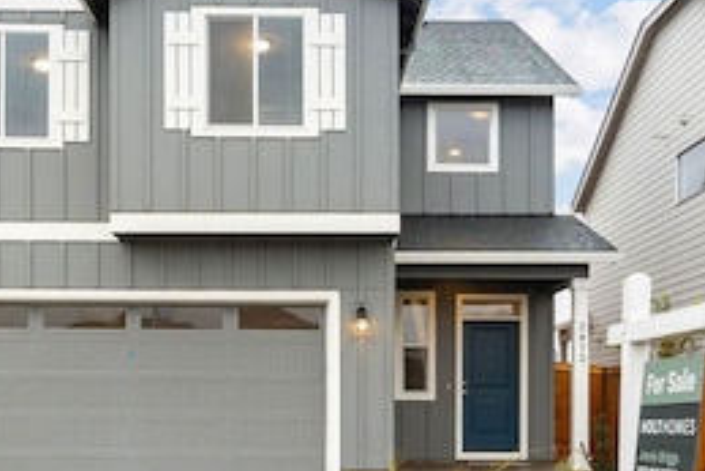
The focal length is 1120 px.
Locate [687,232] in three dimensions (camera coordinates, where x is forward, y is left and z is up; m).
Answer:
(18.28, -5.19, 0.06)

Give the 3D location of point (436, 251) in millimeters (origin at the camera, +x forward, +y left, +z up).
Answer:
(13847, -998, -190)

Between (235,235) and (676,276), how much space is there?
365 inches

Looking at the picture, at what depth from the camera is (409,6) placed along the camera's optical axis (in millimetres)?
12570

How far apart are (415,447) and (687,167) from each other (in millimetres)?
6679

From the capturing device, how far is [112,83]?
11.7 meters

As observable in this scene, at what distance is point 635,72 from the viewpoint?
20588mm

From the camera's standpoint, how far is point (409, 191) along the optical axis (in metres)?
15.6

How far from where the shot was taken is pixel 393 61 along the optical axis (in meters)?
12.2

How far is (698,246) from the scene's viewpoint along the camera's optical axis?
17741 millimetres

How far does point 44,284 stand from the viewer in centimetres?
1220

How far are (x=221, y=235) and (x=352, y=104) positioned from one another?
199 centimetres

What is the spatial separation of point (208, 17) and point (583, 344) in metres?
5.90

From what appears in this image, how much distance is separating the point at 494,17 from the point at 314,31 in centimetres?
719

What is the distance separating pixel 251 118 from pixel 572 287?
4723 mm

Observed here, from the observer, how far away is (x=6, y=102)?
40.1 ft

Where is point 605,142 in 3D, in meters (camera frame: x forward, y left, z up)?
(22.86, -4.96, 1.86)

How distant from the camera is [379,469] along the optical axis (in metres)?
12.5
